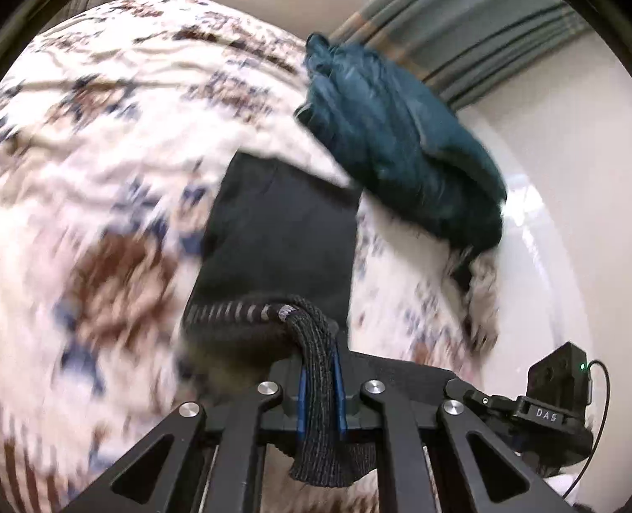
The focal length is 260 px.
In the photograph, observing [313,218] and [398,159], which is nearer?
[313,218]

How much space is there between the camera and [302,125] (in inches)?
23.21

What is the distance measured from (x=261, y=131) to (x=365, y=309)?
42.2 centimetres

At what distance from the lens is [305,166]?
1.732 ft

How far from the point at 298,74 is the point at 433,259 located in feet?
2.534

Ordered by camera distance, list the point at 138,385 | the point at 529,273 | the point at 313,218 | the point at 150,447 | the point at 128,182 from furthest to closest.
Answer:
1. the point at 529,273
2. the point at 313,218
3. the point at 128,182
4. the point at 138,385
5. the point at 150,447

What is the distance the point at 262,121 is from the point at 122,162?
0.324 meters

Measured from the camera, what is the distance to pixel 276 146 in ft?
1.630

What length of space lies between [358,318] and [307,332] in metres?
0.364

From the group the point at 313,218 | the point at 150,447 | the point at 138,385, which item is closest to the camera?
the point at 150,447

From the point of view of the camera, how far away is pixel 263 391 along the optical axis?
0.236 feet

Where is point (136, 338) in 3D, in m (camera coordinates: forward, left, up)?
(0.213, 0.194, -0.086)

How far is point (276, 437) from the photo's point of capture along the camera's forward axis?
0.203 ft

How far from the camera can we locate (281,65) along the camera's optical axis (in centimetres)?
65.7

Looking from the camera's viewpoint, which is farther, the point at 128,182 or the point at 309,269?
the point at 309,269

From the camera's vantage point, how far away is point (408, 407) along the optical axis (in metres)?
0.061

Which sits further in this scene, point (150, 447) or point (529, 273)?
point (529, 273)

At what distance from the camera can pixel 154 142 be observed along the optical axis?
1.036 feet

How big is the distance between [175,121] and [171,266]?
272 millimetres

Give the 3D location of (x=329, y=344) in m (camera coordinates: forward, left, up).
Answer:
(0.098, -0.005, -0.035)

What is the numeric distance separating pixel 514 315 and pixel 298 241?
0.881m

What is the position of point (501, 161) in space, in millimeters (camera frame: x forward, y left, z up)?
(974, -937, 496)

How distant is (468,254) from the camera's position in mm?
794
